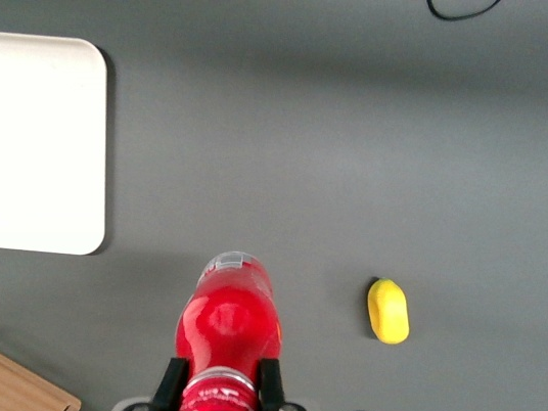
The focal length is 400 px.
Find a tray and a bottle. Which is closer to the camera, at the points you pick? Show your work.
Tray: at (4, 138), depth ≈ 50.3 cm
Bottle: at (226, 325), depth ≈ 15.4 cm
Depths: 15.4 < 50.3
Closer to the camera: bottle
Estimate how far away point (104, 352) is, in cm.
55.9
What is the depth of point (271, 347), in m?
0.159
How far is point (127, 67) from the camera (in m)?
0.486
